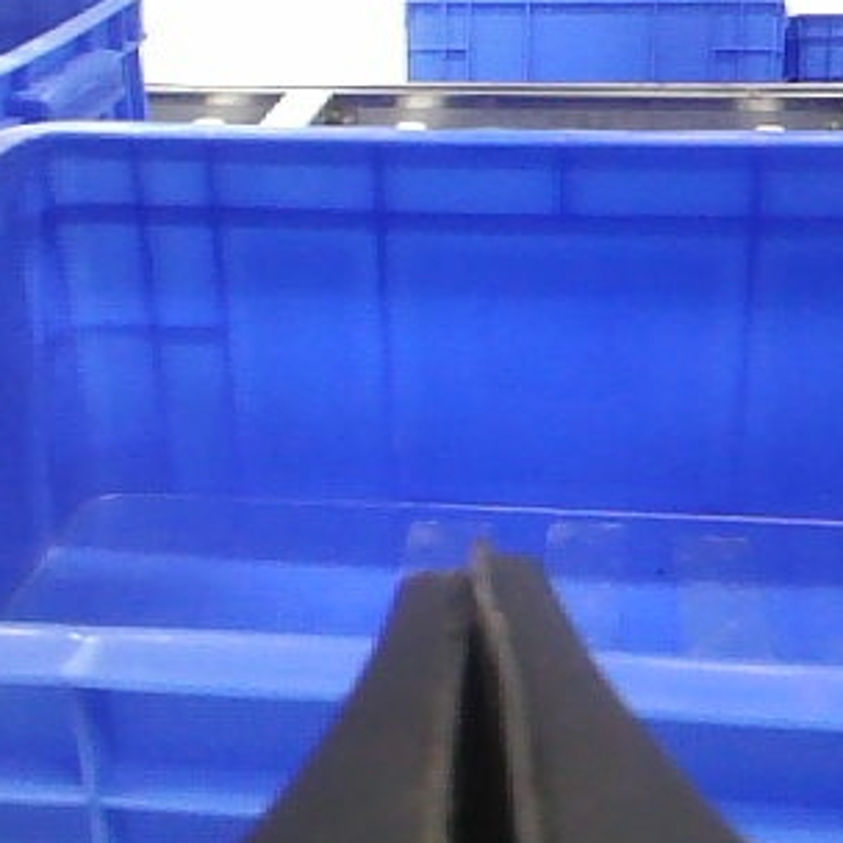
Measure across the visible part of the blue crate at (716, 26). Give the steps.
Physical size ≈ 41.7 cm
Opposite edges: (409, 29), (783, 29)
Apparent size = 783 − 409 = 374 px
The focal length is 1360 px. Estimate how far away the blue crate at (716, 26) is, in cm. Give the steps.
Depth = focal length × physical size ÷ apparent size = 1360 × 41.7 ÷ 374 = 151.6 cm
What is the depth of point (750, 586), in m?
0.505
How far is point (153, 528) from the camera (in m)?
0.547
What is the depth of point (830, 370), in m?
0.517
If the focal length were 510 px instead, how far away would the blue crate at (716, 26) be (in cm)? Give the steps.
Depth = focal length × physical size ÷ apparent size = 510 × 41.7 ÷ 374 = 56.9 cm
